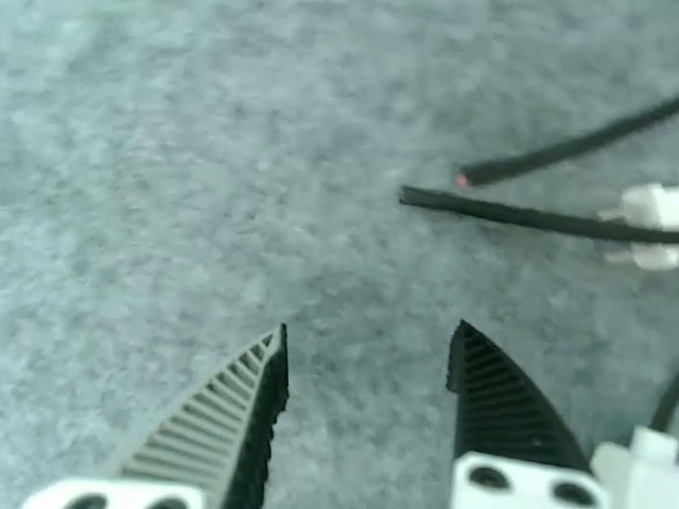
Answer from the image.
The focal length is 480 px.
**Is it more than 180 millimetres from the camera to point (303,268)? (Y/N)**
N

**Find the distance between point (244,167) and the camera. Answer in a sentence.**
Point (244,167) sits about 139 millimetres away.

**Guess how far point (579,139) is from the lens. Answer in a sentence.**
It's about 146 millimetres away.

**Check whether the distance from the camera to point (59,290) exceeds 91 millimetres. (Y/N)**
Y

